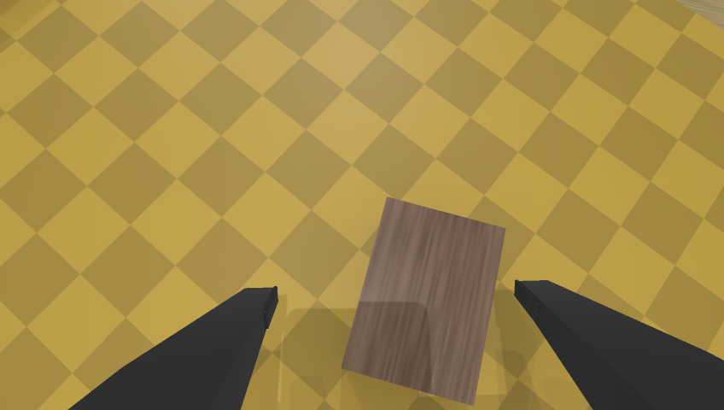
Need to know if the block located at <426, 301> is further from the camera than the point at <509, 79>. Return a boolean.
False

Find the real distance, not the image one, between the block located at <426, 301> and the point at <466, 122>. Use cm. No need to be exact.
Around 8 cm.

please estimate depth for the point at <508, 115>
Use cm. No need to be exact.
Roughly 17 cm from the viewpoint.

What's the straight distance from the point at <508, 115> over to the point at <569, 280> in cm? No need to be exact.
~6 cm

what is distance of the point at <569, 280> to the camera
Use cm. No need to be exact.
Roughly 16 cm.

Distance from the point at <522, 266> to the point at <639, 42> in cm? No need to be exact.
Around 11 cm, point to point.

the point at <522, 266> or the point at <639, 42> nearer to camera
The point at <522, 266>, it seems.

